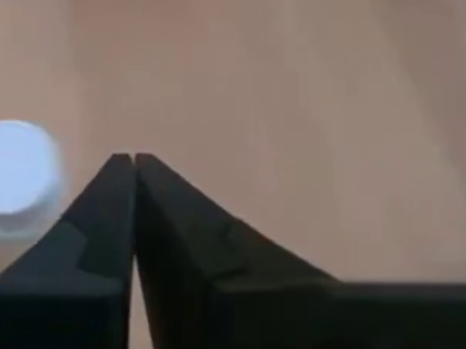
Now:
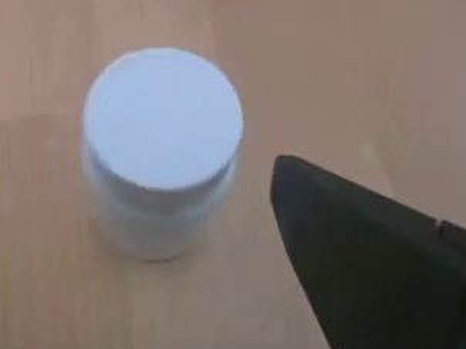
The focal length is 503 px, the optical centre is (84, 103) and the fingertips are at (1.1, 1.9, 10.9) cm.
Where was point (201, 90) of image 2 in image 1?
[26, 153]
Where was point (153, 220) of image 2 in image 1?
out of view
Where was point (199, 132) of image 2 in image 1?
[27, 177]
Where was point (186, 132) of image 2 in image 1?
[19, 177]
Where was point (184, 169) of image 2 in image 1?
[15, 200]
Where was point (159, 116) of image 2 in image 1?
[4, 166]
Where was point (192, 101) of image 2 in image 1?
[25, 157]
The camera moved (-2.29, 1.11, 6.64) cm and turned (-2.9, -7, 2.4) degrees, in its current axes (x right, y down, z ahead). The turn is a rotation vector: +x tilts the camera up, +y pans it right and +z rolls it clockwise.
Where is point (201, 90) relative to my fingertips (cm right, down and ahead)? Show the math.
Match in image 1: (26, 153)
Lens distortion: small
With the camera's turn undone = (26, 153) rotated by (2.9, 7, -2.4) degrees = (89, 128)
Shift in x = 89 - 201 = -112 px
Pixels from centre = 89 - 84 = 5 px
Depth = (focal length × move right - pixels from centre × move ahead) / shift = (503 × (-2.29) - 5 × 6.64) / (-112) = (-1151.87 - 33.2) / (-112) = -1185.07 / (-112) = 10.6 cm
Right of the camera = (x - centre x) × depth / focal length = (201 - 84) × 10.6 / 503 = 2.5 cm
Down from the camera = (y - centre y) × depth / focal length = (90 - 103) × 10.6 / 503 = -0.3 cm
From the fingertips = (right, down, depth) - fingertips = (2.5, -0.3, 10.6) - (1.1, 1.9, 10.9) = (1.4, -2.2, -0.3) cm
If I closed now, would that point be between the fingertips? no
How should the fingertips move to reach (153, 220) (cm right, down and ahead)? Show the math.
Match in image 1: out of view, so can't triangulate
Estimated depth ≈ 12.4 cm
Right of the camera = (x - centre x) × depth / focal length = (153 - 84) × 12.4 / 503 = 1.7 cm
Down from the camera = (y - centre y) × depth / focal length = (220 - 103) × 12.4 / 503 = 2.9 cm
From the fingertips = (right, down, depth) - fingertips = (1.7, 2.9, 12.4) - (1.1, 1.9, 10.9) = (0.6, 1.0, 1.5) cm
If I closed now, would that point be between the fingertips? maybe
